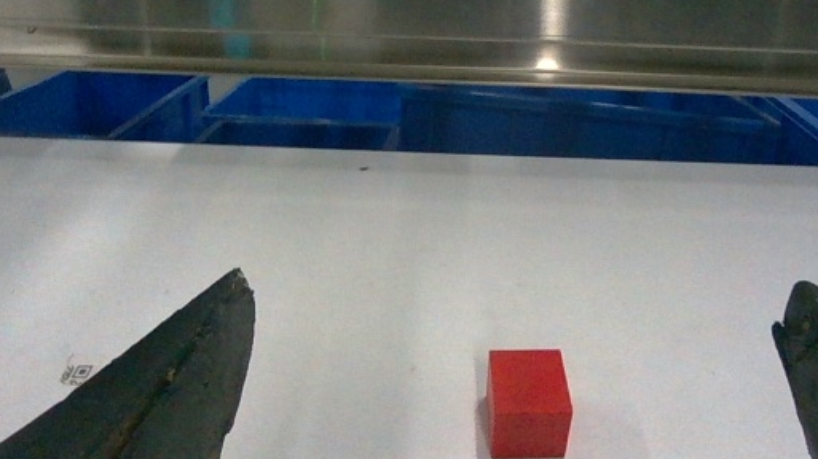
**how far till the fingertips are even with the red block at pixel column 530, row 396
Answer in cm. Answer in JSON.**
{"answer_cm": 11.5}

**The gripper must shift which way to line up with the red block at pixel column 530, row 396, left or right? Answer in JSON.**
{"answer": "right"}

